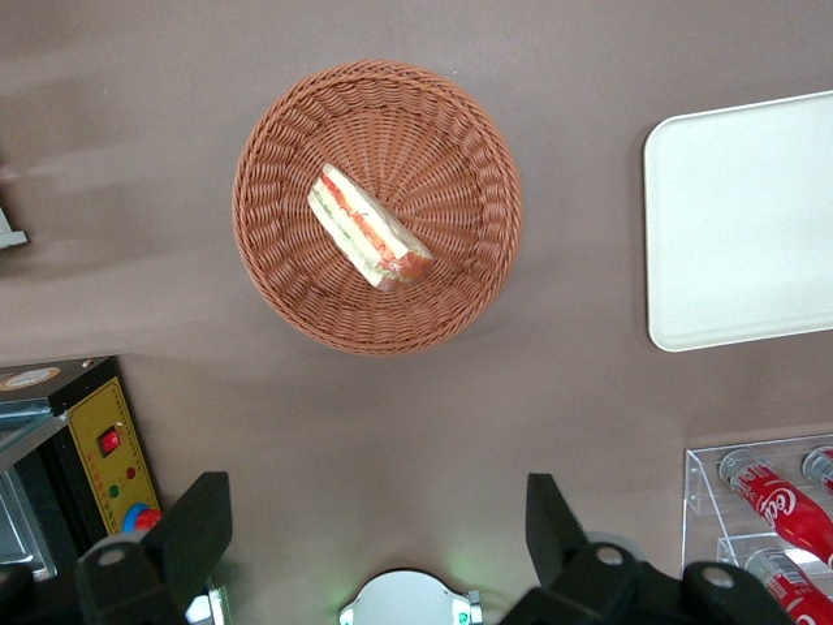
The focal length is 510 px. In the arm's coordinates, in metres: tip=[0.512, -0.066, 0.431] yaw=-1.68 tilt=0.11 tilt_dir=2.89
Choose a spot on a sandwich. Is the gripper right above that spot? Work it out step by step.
Sandwich: at (367, 228)
Spot straight below the gripper: (410, 279)
Error right in the picture ≈ -0.040 m
Error up in the picture ≈ 0.050 m
Picture right, in the arm's axes = (cos(yaw), sin(yaw)) = (cos(-1.68), sin(-1.68)) = (-0.109, -0.994)
Picture up, in the arm's axes = (-sin(yaw), cos(yaw)) = (0.994, -0.109)
Move = error right · picture right + error up · picture up = -0.040 · (-0.109, -0.994) + 0.050 · (0.994, -0.109) = (0.054, 0.034) m
New position = tip + move = (0.512, -0.066) + (0.054, 0.034) = (0.566, -0.032) m
Length of the move = √(0.054² + 0.034²) = 0.064 m
Lined up (within 0.02 m)? 0.064 ≥ 0.02, so no
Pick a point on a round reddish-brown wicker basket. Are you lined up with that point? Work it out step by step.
Round reddish-brown wicker basket: at (280, 261)
Spot straight below the gripper: (410, 279)
Error right in the picture ≈ -0.145 m
Error up in the picture ≈ 0.008 m
Picture right, in the arm's axes = (cos(yaw), sin(yaw)) = (cos(-1.68), sin(-1.68)) = (-0.109, -0.994)
Picture up, in the arm's axes = (-sin(yaw), cos(yaw)) = (0.994, -0.109)
Move = error right · picture right + error up · picture up = -0.145 · (-0.109, -0.994) + 0.008 · (0.994, -0.109) = (0.024, 0.143) m
New position = tip + move = (0.512, -0.066) + (0.024, 0.143) = (0.536, 0.077) m
Length of the move = √(0.024² + 0.143²) = 0.145 m
Lined up (within 0.02 m)? 0.145 ≥ 0.02, so no
